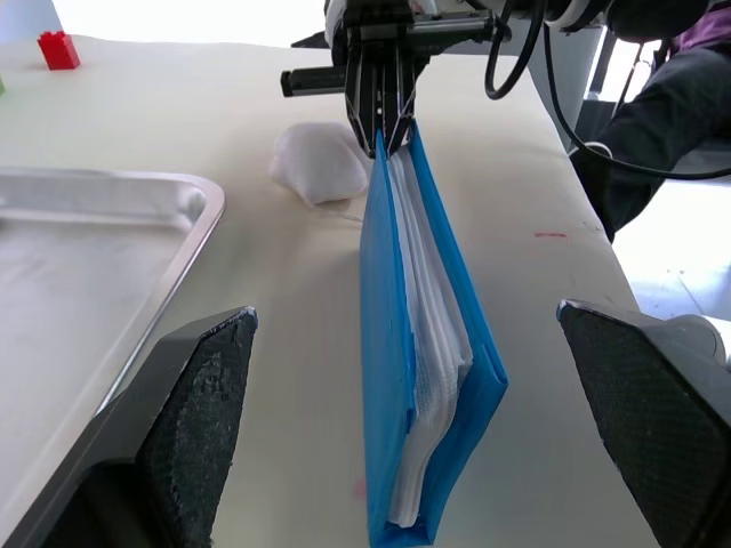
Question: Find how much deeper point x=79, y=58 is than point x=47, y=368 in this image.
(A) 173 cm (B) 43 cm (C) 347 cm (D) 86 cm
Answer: (B)

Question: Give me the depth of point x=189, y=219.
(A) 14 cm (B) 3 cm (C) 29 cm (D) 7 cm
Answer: (C)

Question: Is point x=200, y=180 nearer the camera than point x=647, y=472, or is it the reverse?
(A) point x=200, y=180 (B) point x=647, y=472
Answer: (B)

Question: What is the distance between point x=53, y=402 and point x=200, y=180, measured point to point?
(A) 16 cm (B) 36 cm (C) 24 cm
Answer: (A)

